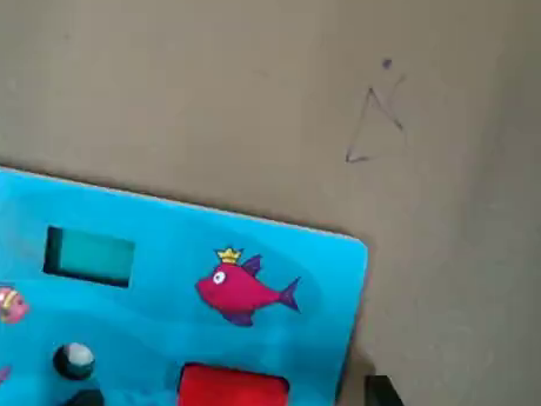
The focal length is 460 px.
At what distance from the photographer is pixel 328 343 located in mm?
149

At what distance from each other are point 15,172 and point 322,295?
10.3cm

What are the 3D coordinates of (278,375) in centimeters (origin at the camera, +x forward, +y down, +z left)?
(14.7, 5.7, -0.2)

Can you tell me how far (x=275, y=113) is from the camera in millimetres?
143

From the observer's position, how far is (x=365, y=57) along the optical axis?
14.3 centimetres

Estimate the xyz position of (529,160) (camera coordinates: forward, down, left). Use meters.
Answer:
(0.150, -0.014, -0.084)

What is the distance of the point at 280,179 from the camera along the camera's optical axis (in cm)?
14.5

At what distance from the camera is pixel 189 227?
0.466ft

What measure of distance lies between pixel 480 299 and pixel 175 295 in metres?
0.102

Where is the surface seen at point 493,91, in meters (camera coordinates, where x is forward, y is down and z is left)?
(0.147, -0.035, -0.071)

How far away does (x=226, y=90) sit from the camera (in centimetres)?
14.2

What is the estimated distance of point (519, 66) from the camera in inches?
5.76

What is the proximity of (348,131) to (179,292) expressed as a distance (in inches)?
2.92

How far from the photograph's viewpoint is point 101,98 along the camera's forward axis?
0.140 metres

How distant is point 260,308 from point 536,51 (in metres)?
0.120

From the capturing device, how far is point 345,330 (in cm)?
14.9

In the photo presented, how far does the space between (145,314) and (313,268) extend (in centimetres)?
5.6
